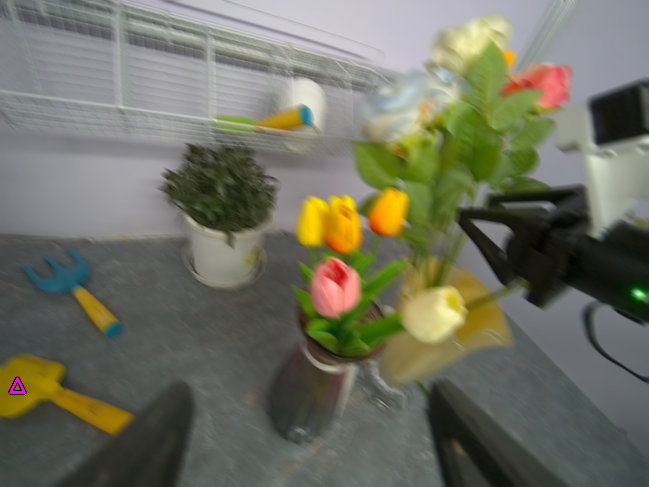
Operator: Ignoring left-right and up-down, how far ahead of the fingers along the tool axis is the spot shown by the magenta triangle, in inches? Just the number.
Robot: 6.4
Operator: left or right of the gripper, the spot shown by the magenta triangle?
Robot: left
